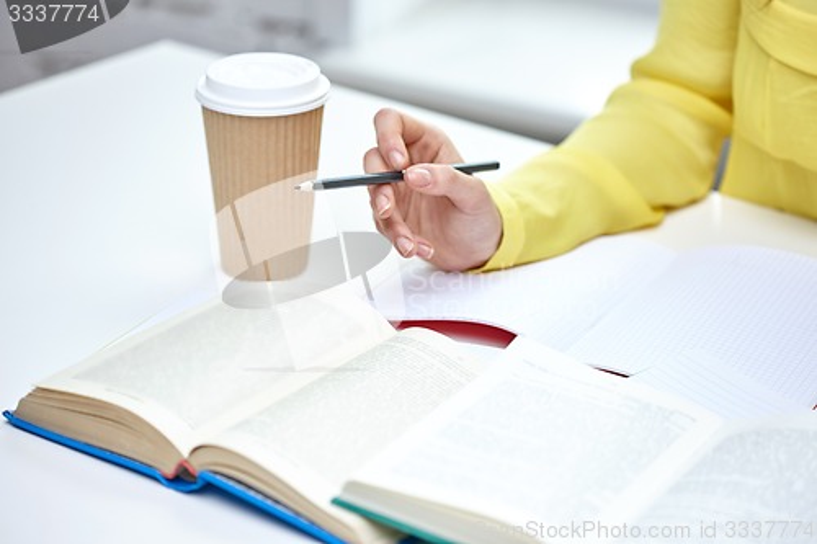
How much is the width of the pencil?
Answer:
0.7 centimeters
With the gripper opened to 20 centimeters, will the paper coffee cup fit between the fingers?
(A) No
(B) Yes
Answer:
B
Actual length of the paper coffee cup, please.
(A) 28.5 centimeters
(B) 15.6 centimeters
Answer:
B
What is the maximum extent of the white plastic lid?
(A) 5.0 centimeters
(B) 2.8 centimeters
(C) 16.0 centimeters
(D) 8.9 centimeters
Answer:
D
